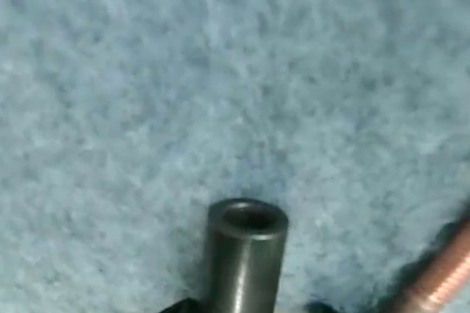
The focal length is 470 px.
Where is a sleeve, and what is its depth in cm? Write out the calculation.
Location: (245, 279)
Endpoints: (205, 275), (278, 284)
Size in pixels = √((278 − 205)² + (284 − 275)²) = 74 px
Actual size ≈ 1.6 cm
Depth = focal length × actual size ÷ size in pixels = 470 × 1.6 ÷ 74 = 10.2 cm
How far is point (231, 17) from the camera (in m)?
0.089
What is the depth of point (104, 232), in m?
0.112
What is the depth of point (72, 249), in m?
0.115
